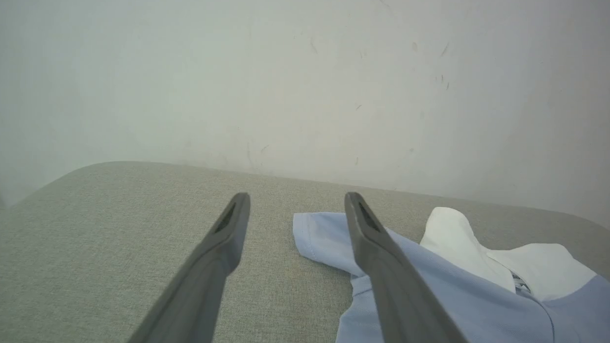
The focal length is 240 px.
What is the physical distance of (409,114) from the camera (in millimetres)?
546

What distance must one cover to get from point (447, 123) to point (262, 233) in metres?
0.50

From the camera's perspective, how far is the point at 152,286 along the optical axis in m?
0.22

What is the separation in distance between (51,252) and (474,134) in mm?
762

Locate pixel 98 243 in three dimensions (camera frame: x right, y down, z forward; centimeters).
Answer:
(-22.0, 7.7, 25.3)

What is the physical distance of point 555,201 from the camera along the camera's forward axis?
66.7 cm

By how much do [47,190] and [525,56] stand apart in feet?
2.95

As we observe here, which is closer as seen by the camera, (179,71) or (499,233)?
(499,233)

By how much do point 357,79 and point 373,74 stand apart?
0.03 metres

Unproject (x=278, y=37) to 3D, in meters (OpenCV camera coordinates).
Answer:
(-0.054, -0.266, 0.473)

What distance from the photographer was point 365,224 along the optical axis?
0.09m

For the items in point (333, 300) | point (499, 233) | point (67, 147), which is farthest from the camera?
point (67, 147)

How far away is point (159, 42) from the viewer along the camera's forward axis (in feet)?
1.57

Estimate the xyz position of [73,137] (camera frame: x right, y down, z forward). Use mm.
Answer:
(-573, -84, 579)

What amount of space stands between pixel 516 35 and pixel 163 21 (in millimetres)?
711

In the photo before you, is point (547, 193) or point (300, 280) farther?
point (547, 193)

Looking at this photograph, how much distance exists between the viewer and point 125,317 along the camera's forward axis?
7.52 inches

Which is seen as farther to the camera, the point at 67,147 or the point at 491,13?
the point at 67,147

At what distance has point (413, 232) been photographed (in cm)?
33.6

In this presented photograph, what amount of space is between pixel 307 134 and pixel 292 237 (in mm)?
327

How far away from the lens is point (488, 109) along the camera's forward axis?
0.54 m

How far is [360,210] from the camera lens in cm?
9.2

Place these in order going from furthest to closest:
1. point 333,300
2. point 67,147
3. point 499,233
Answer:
point 67,147 > point 499,233 > point 333,300
